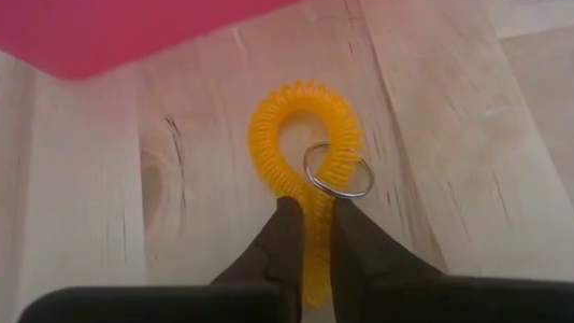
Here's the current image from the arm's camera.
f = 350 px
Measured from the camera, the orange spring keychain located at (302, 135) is 124 millimetres away.
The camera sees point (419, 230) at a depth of 114 millimetres.
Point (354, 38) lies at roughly 135 millimetres from the camera.
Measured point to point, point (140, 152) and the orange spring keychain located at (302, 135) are 59 millimetres apart.
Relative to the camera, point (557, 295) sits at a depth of 36 millimetres.
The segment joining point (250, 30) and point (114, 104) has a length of 60 millimetres.
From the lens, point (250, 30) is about 137 millimetres away.
